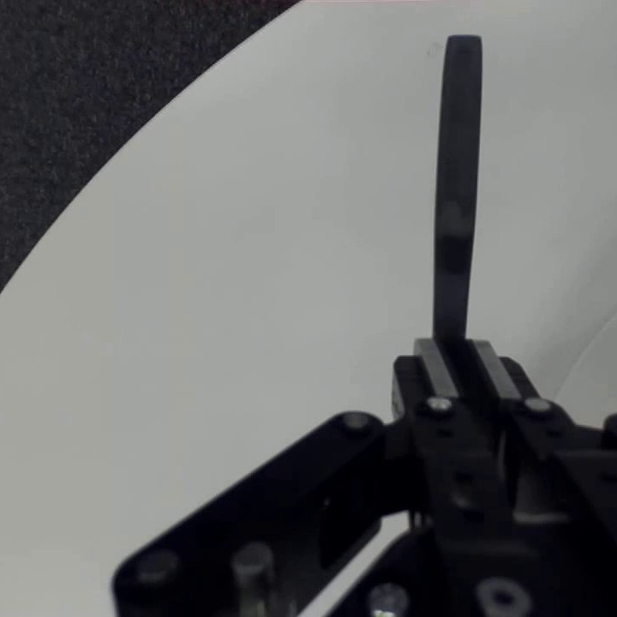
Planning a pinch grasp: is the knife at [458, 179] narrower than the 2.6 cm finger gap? yes
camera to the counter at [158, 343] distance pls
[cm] 32 cm or so.
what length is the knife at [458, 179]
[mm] Roughly 84 mm.
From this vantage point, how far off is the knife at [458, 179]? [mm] It's about 162 mm away.
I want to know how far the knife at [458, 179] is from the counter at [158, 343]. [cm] Roughly 21 cm in a straight line.
